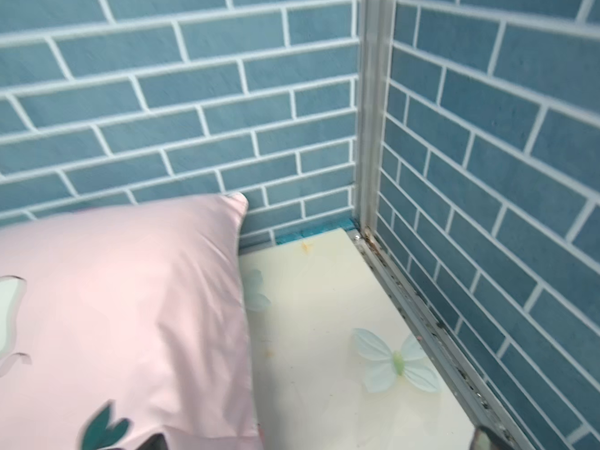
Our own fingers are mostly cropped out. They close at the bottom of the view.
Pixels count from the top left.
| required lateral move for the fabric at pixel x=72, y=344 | Left |
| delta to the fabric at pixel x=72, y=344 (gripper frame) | Left: 8.1 inches / down: 3.3 inches / forward: 5.6 inches |
